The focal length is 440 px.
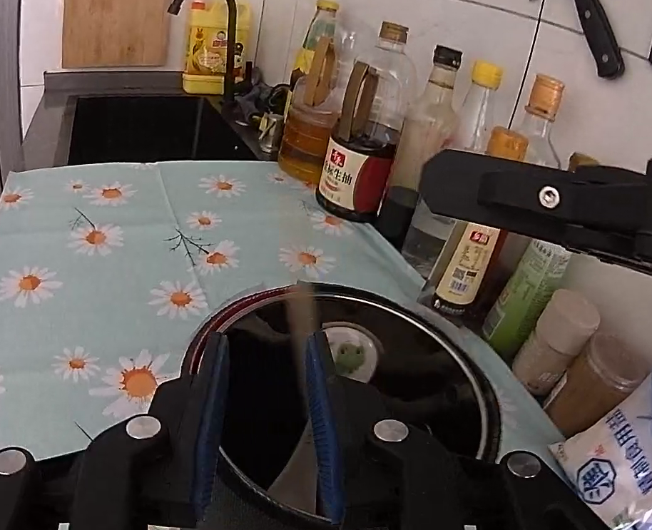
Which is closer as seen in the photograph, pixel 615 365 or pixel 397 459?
pixel 397 459

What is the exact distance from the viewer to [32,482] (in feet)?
0.191

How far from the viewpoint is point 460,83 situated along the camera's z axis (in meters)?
0.478

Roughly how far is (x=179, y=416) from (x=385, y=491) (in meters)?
0.044

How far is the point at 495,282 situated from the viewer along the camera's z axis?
1.402 ft

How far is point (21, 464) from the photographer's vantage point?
0.060 metres

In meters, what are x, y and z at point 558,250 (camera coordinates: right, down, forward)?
(0.209, -0.010, 0.355)

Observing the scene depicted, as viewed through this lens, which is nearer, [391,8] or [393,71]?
[393,71]

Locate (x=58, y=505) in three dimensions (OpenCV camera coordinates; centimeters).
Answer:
(-4.7, 4.6, 6.1)

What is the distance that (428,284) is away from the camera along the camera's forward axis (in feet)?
1.403

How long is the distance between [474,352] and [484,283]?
69 millimetres

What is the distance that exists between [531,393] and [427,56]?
0.425 m

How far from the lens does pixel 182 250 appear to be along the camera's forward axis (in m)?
0.444

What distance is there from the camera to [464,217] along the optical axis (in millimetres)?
119

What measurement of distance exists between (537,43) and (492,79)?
7.4 cm

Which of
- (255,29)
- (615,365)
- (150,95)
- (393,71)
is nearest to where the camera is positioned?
(615,365)

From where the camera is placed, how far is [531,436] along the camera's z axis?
334 millimetres

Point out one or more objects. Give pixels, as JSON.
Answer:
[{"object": "spatula", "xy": [304, 466]}]
